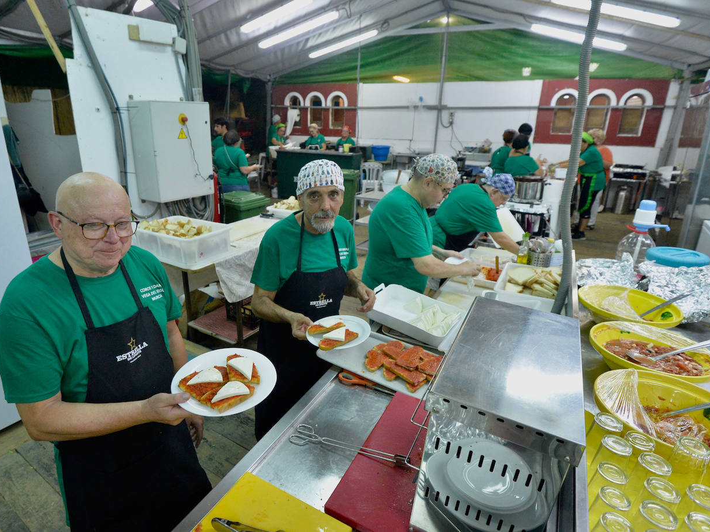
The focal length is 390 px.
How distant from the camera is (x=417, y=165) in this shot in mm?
2797

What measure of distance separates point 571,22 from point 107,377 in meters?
11.3

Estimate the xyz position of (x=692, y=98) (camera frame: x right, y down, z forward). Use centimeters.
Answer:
(511, -254, 592)

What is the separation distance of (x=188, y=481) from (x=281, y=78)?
47.2 feet

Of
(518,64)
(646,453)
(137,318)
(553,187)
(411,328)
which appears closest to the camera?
(646,453)

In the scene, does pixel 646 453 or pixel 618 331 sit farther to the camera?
pixel 618 331

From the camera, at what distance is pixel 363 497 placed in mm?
1172

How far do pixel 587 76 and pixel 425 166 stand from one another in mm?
1609

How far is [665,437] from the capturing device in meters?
1.17

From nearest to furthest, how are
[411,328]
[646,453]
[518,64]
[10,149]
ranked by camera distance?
[646,453] → [411,328] → [10,149] → [518,64]

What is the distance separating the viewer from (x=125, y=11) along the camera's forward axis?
5989mm

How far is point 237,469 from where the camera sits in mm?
1294

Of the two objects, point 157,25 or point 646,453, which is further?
point 157,25

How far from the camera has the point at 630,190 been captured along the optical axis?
10.7m

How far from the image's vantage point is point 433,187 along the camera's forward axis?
2.69 metres

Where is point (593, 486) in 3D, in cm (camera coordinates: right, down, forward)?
(64, 60, 106)

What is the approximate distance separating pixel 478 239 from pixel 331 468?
3957 mm

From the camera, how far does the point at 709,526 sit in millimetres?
788

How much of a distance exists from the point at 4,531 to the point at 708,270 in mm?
4314

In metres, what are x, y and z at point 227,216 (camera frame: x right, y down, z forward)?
(-1.88, -0.73, 5.76)

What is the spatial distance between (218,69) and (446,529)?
1184 cm

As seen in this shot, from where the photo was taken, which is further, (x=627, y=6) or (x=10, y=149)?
(x=627, y=6)

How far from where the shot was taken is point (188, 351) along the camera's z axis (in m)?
4.10
